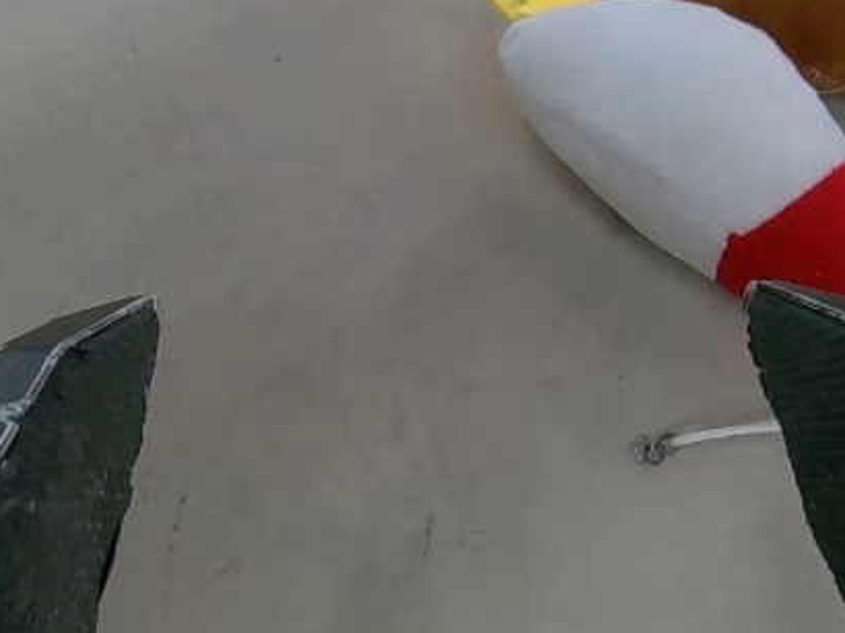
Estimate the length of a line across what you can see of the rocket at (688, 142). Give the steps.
Actual size ≈ 5.3 cm
Edge pixels: (618, 213), (779, 51)
Size in pixels = √((779 − 618)² + (213 − 51)²) = 228 px
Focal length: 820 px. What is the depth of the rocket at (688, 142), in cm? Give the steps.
Depth = focal length × actual size ÷ size in pixels = 820 × 5.3 ÷ 228 = 19.1 cm
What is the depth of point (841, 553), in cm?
8.2
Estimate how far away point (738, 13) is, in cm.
22.4
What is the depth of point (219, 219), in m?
0.209
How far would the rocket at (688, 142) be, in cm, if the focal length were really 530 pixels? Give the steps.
Depth = focal length × actual size ÷ size in pixels = 530 × 5.3 ÷ 228 = 12.3 cm
